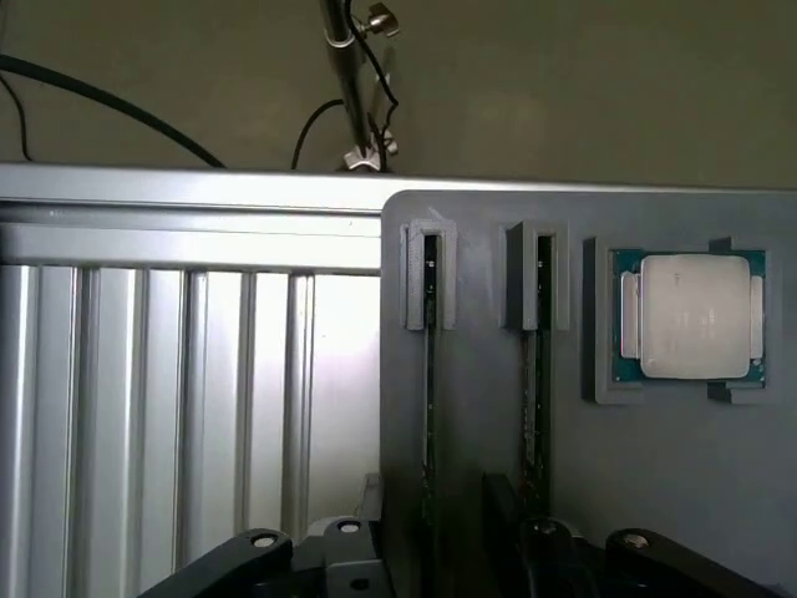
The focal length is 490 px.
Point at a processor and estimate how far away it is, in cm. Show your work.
Location: (688, 315)
Opposite edges: (615, 315), (763, 315)
Size in the image = 763 - 615 = 148 px
Real size ~ 5.1 cm
Distance from the camera = focal length * real size / size in the image = 490 * 5.1 / 148 = 16.9 cm
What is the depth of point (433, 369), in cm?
16.9
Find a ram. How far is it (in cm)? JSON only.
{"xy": [536, 361], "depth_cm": 16.3}
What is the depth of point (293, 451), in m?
0.187
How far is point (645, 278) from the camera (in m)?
0.164
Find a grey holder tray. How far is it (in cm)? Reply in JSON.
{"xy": [697, 500], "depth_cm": 17.7}
